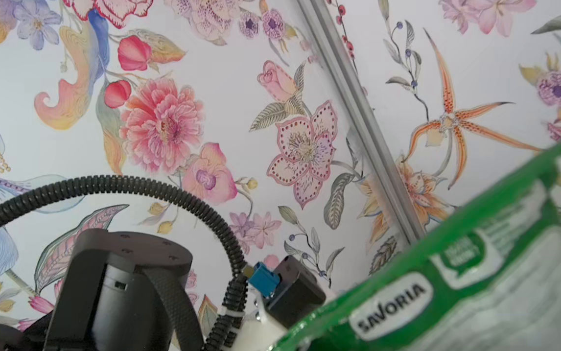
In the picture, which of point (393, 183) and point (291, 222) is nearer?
point (291, 222)

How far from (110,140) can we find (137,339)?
34.9cm

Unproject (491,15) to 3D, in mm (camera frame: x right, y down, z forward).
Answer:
(222, -157, 364)

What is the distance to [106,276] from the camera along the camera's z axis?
0.577ft

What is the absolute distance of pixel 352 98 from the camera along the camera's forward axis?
587 mm

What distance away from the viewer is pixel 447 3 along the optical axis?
0.39m

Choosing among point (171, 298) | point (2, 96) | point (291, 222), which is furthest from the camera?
point (291, 222)

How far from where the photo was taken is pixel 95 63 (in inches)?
17.12

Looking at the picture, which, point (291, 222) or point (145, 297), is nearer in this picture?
point (145, 297)

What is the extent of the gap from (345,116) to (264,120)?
16.5 centimetres

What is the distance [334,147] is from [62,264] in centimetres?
47.6

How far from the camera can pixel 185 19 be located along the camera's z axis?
18.73 inches

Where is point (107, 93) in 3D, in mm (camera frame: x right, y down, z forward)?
(-241, -107, 447)

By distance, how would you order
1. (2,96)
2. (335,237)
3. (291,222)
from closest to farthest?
(2,96) → (291,222) → (335,237)

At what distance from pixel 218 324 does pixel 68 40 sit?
16.18 inches

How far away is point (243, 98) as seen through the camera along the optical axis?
0.53 metres

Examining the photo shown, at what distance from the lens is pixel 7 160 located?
40.8 cm

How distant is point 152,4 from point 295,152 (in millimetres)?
306

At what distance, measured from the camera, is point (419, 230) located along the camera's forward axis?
70.3 centimetres

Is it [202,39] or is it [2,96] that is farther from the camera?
[202,39]

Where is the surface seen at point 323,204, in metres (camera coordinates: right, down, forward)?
(0.080, 0.052, 0.631)

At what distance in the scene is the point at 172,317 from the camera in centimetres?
16.4

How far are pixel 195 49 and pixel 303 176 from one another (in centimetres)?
26.9
